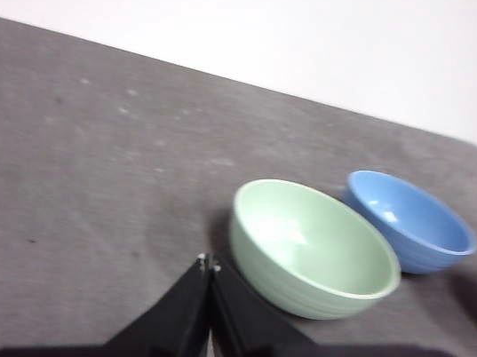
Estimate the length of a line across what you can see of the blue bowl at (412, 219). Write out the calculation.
Physical size ≈ 13.7 cm
Edge pixels: (369, 171), (450, 266)
Size in pixels = sqrt((450 - 369)^2 + (266 - 171)^2) = 125 px
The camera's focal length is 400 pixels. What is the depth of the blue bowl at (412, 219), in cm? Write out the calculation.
Distance from the camera = focal length * physical size / size in pixels = 400 * 13.7 / 125 = 43.8 cm
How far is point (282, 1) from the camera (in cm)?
75.3
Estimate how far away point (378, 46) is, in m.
0.854
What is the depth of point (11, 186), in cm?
32.6
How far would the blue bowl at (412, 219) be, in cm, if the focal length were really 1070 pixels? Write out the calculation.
Distance from the camera = focal length * physical size / size in pixels = 1070 * 13.7 / 125 = 117.3 cm
